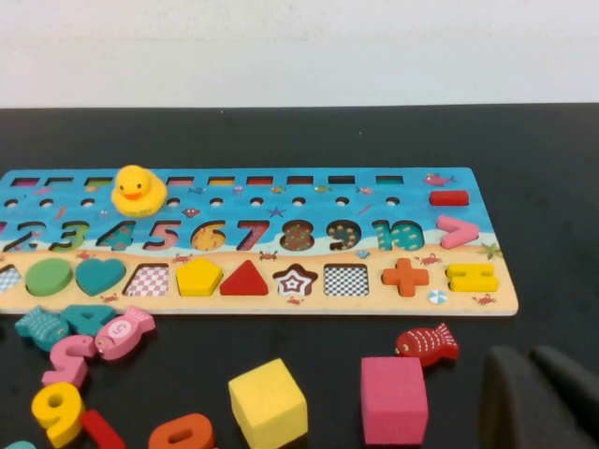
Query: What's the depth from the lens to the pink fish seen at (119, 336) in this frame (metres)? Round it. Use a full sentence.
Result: Relative to the camera, the pink fish seen at (119, 336) sits at a depth of 0.39 m.
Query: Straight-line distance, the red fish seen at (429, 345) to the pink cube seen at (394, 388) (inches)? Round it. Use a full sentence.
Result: distance from the red fish seen at (429, 345) to the pink cube seen at (394, 388) is roughly 3 in
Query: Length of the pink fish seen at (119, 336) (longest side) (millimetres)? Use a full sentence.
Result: The span of the pink fish seen at (119, 336) along its longest direction is 40 mm.
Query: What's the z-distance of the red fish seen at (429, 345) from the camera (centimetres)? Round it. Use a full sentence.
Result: Measured from the camera, the red fish seen at (429, 345) is 37 cm away.
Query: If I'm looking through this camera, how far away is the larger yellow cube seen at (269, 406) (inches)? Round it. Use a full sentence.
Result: Looking through the camera, the larger yellow cube seen at (269, 406) is about 12 in away.
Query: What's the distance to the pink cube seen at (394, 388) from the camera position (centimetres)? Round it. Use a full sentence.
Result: The pink cube seen at (394, 388) lies at roughly 30 cm from the camera.
